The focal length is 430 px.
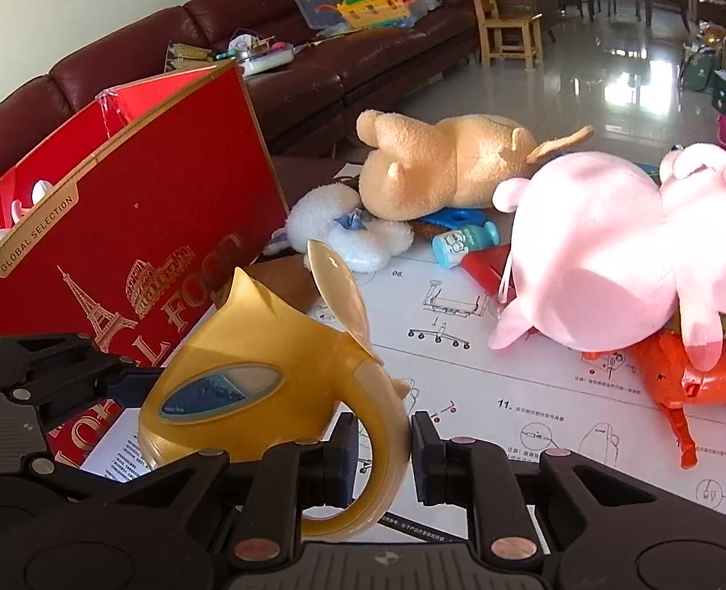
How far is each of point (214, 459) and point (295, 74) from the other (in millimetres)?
1626

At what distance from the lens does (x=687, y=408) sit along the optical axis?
24.0cm

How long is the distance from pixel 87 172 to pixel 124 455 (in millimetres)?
232

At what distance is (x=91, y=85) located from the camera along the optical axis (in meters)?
1.32

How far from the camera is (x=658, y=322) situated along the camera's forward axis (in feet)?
0.74

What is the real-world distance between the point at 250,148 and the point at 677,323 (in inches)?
16.31

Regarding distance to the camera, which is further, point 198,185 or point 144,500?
point 198,185

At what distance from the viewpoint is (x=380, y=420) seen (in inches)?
5.19

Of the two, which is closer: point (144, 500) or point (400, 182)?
point (144, 500)

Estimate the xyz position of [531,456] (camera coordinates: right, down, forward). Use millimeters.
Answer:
(108, 103, 253)

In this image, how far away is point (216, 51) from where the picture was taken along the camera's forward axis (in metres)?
1.66

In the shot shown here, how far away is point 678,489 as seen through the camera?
0.20 metres

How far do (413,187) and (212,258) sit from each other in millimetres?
210

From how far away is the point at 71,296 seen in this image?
11.54 inches

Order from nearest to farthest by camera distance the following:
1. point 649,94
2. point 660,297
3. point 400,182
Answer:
point 660,297 < point 400,182 < point 649,94

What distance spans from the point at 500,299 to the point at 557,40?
3.53 m

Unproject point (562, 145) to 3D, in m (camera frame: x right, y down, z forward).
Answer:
(0.176, -0.136, 0.348)

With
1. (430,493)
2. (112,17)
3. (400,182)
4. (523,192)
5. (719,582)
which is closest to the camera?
(719,582)

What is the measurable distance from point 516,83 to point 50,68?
230.3cm

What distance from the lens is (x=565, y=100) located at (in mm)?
1885

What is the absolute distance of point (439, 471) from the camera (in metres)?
0.09

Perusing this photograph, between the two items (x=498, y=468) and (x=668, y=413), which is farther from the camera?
(x=668, y=413)

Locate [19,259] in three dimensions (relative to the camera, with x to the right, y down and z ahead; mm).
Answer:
(-248, -29, 243)
